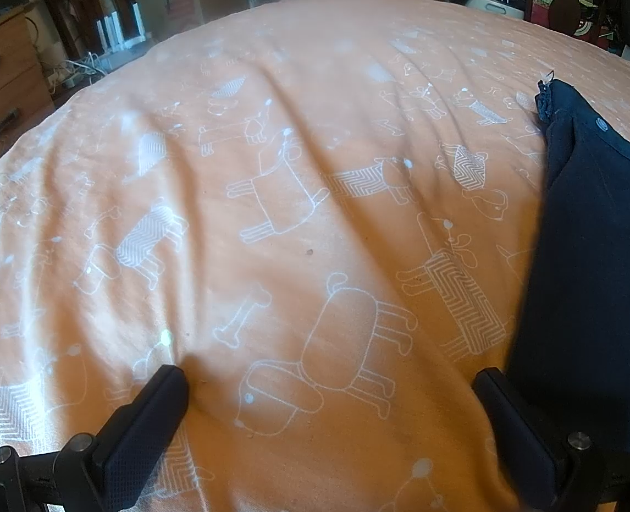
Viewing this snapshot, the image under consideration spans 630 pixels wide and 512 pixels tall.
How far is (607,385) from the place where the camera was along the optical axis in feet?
0.255

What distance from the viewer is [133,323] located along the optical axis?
0.115 metres

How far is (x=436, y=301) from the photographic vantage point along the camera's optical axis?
120 millimetres

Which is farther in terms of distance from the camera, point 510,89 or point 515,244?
point 510,89

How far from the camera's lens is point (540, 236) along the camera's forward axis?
12.7 cm

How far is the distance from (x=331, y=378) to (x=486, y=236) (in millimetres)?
100

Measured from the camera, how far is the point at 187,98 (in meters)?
0.249

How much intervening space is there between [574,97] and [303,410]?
28.4 cm

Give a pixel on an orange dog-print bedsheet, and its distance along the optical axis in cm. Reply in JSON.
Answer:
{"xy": [278, 138], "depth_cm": 18.6}

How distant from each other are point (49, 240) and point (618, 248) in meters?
0.291

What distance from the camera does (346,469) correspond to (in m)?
0.081

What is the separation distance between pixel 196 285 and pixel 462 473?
0.113 meters

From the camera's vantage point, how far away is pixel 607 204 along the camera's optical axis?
0.121 meters

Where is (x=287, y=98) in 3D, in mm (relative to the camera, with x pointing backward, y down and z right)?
(-234, -118, -22)

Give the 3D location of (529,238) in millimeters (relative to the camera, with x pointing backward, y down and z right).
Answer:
(-142, -10, 104)

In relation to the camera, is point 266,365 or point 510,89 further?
point 510,89

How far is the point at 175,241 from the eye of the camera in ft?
0.460

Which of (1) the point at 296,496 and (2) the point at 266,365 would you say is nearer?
(1) the point at 296,496
